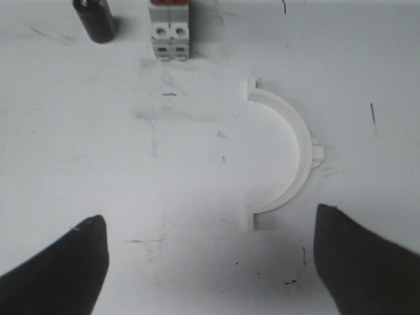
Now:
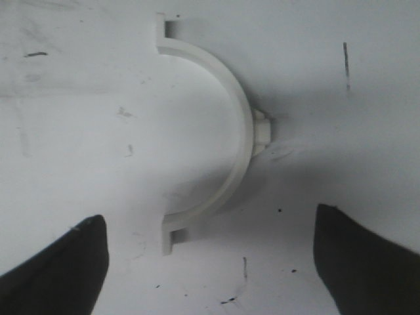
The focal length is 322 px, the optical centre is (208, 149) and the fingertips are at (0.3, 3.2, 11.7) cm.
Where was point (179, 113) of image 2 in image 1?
[257, 138]
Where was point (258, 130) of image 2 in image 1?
[315, 151]
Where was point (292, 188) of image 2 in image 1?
[338, 197]
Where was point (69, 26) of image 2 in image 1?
[191, 80]
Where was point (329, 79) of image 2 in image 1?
[362, 124]
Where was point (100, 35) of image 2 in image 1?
[210, 86]
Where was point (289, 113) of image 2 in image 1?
[335, 145]
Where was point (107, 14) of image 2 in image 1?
[216, 74]
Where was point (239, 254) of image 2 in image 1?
[299, 245]
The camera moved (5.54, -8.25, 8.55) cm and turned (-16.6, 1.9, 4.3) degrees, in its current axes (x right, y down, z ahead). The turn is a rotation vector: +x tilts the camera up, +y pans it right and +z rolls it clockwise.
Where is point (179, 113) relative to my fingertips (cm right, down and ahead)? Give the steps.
Match in image 1: (257, 138)
Lens distortion: small
Without the rotation = (257, 138) rotated by (16.6, -1.9, -4.3) degrees = (244, 38)
Shift in y = 38 - 113 = -75 px
Pixels from centre = 38 - 149 = -111 px
Depth = (focal length * move down - pixels from centre * move ahead) / shift = (322 * (-8.25) - (-111) * 8.55) / (-75) = (-2656.5 - (-949.05)) / (-75) = -1707.45 / (-75) = 22.8 cm
Right of the camera = (x - centre x) * depth / focal length = (179 - 208) * 22.8 / 322 = -2.1 cm
Down from the camera = (y - centre y) * depth / focal length = (113 - 149) * 22.8 / 322 = -2.5 cm
Offset = (right, down, depth) - fingertips = (-2.1, -2.5, 22.8) - (0.3, 3.2, 11.7) = (-2.4, -5.7, 11.1) cm
Between the fingers? no
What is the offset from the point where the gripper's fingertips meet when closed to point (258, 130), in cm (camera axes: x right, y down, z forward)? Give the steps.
Match in image 1: (315, 151)
Lens distortion: small
Without the rotation = (315, 151) rotated by (16.6, -1.9, -4.3) degrees = (304, 48)
Shift in y = 48 - 130 = -82 px
Pixels from centre = 48 - 149 = -101 px
Depth = (focal length * move down - pixels from centre * move ahead) / shift = (322 * (-8.25) - (-101) * 8.55) / (-82) = (-2656.5 - (-863.55)) / (-82) = -1792.95 / (-82) = 21.9 cm
Right of the camera = (x - centre x) * depth / focal length = (258 - 208) * 21.9 / 322 = 3.4 cm
Down from the camera = (y - centre y) * depth / focal length = (130 - 149) * 21.9 / 322 = -1.3 cm
Offset = (right, down, depth) - fingertips = (3.4, -1.3, 21.9) - (0.3, 3.2, 11.7) = (3.1, -4.5, 10.2) cm
Between the fingers? no
